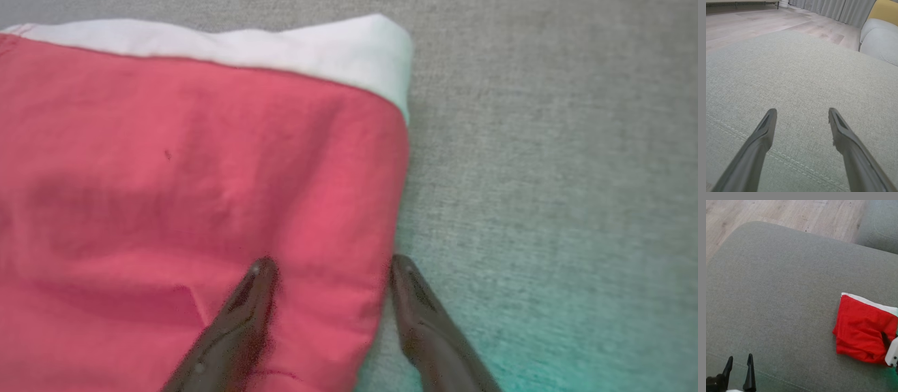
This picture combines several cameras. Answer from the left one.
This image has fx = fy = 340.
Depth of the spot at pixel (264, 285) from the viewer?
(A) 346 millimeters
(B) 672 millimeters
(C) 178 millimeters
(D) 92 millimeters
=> D
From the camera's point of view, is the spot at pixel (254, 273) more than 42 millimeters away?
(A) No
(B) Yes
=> B
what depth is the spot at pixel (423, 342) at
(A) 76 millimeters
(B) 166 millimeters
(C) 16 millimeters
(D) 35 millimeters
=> A
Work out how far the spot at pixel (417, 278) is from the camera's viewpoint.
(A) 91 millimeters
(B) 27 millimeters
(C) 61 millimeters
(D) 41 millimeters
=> A
